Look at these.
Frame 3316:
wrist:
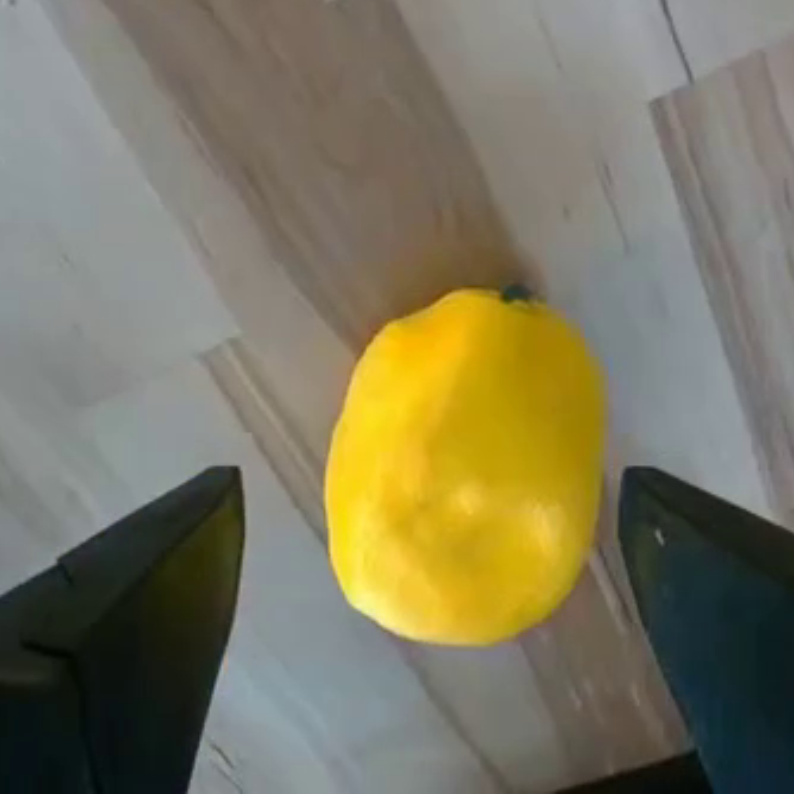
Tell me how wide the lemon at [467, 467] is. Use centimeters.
4.7 centimetres

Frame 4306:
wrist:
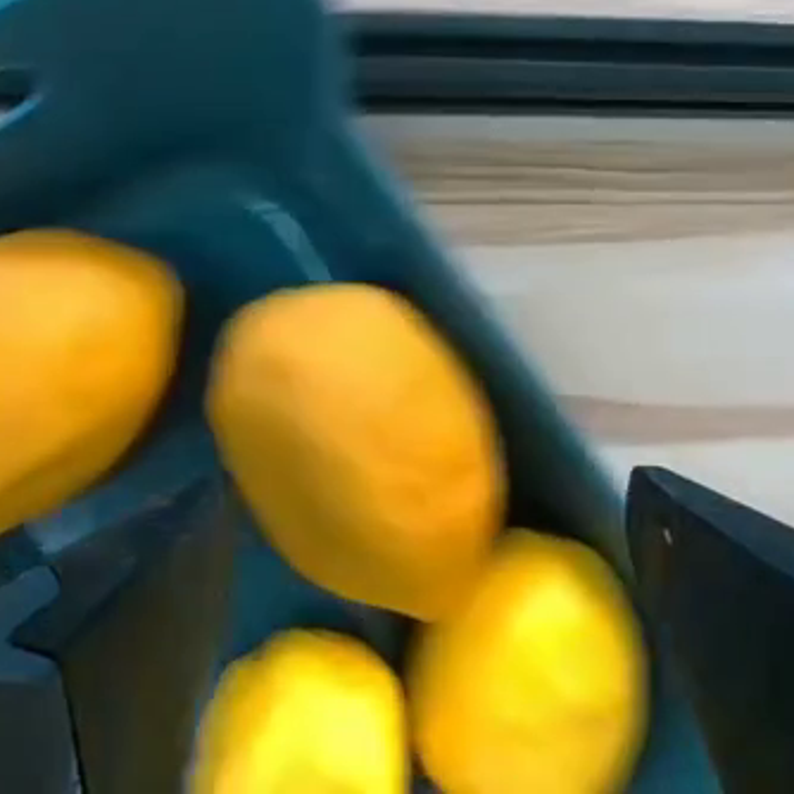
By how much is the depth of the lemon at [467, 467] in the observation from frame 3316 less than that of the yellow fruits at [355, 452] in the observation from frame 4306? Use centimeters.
2.6 centimetres

